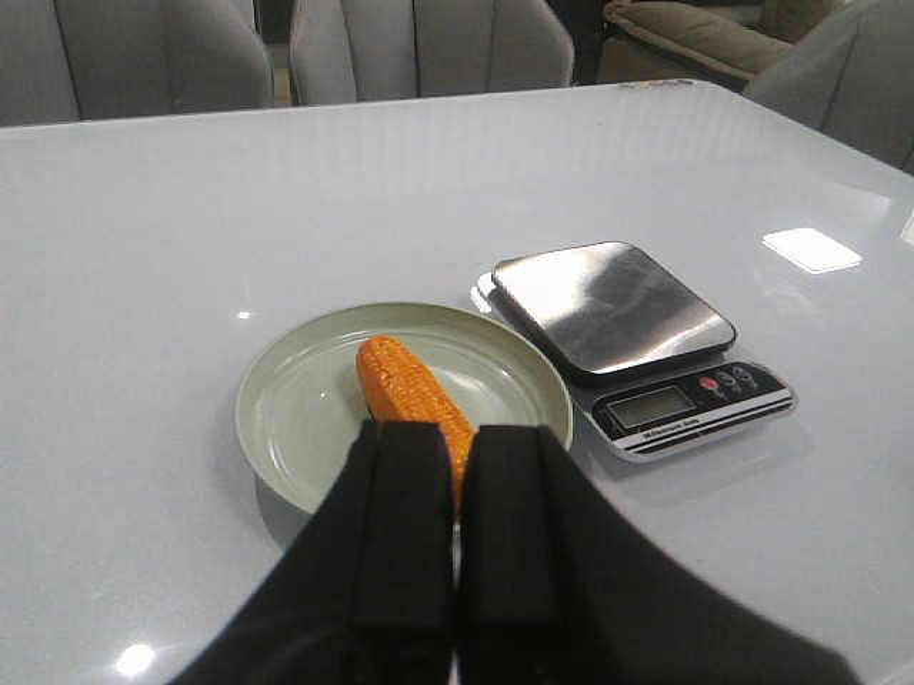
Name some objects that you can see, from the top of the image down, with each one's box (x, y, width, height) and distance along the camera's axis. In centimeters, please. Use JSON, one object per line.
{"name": "gray chair", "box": [290, 0, 284, 104], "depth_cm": 111.9}
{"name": "gray chair", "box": [0, 0, 273, 126], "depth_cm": 99.3}
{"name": "gray chair", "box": [743, 0, 171, 174], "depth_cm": 104.5}
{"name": "silver digital kitchen scale", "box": [474, 243, 321, 219], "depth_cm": 45.7}
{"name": "light green plate", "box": [236, 303, 337, 209], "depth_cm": 42.7}

